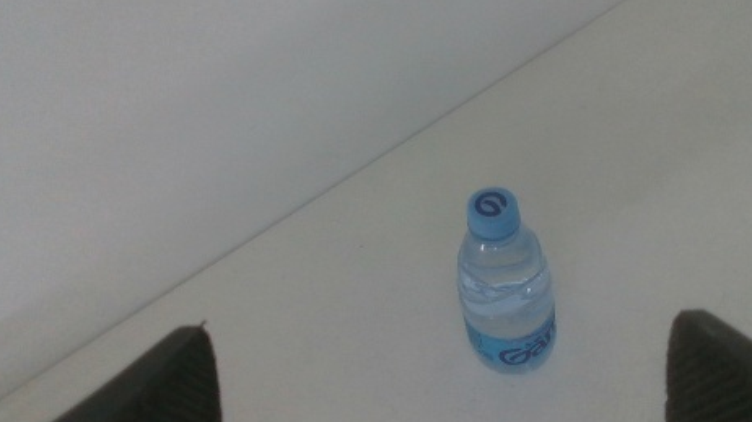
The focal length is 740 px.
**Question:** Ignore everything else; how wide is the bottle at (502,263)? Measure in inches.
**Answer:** 2.4 inches

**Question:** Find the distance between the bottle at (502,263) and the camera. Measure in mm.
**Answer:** 459 millimetres

